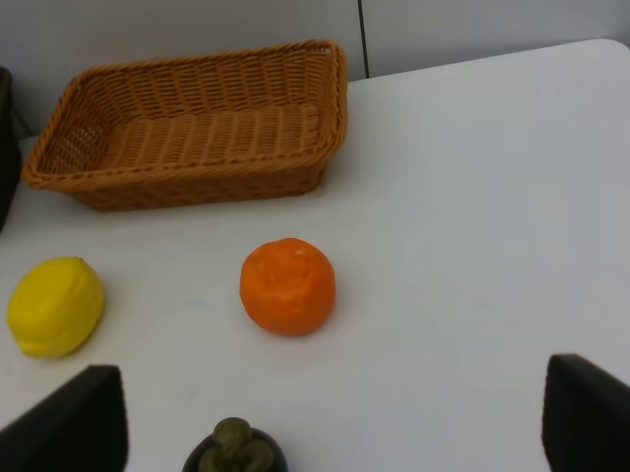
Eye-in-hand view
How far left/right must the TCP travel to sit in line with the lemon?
192mm left
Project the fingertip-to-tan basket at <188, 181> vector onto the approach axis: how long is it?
381mm
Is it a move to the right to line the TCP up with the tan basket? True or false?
false
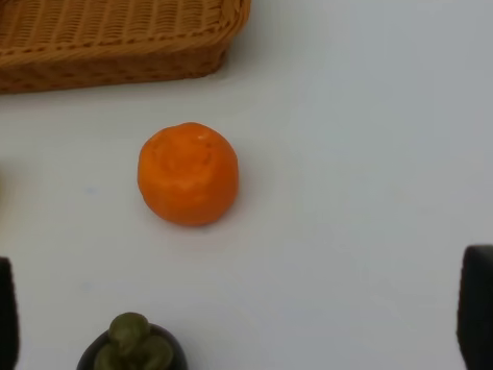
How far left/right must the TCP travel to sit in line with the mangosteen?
47mm left
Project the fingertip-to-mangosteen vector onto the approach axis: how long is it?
166mm
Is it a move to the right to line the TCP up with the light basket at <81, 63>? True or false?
false
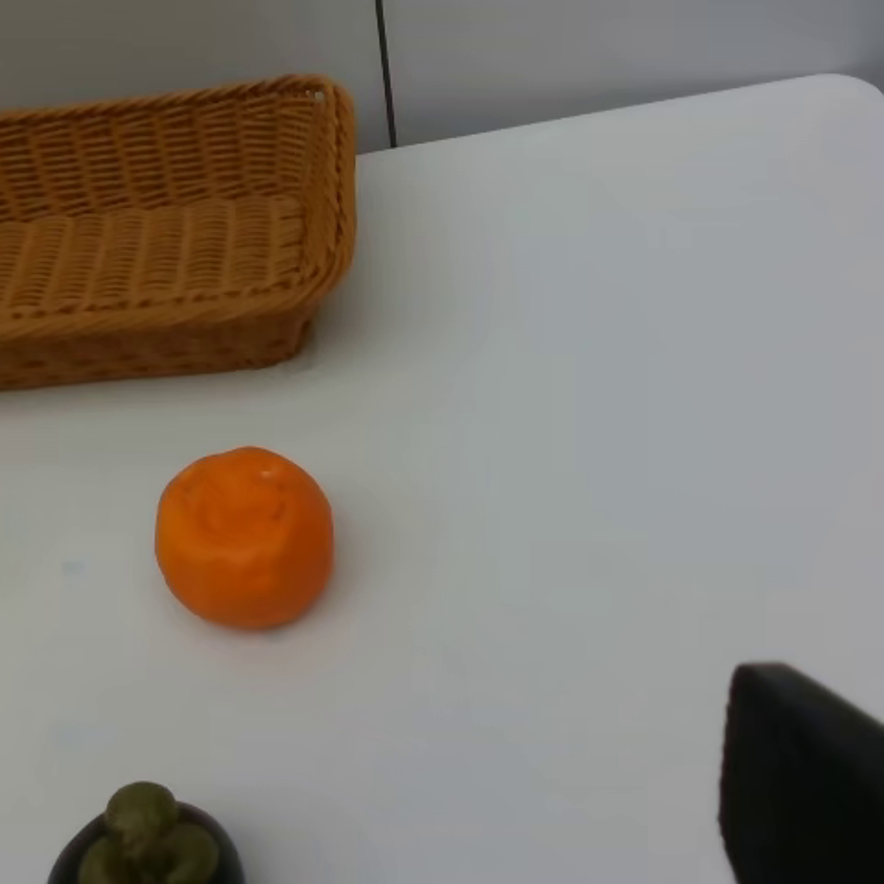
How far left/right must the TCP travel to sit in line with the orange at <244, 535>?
21mm left
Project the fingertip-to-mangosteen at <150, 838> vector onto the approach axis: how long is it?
167mm
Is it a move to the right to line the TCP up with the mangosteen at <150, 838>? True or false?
false
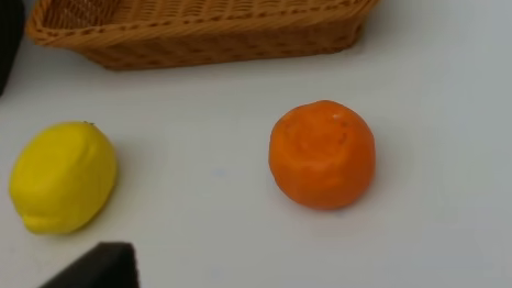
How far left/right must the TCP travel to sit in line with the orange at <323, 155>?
20mm left
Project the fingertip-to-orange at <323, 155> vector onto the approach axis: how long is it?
273mm
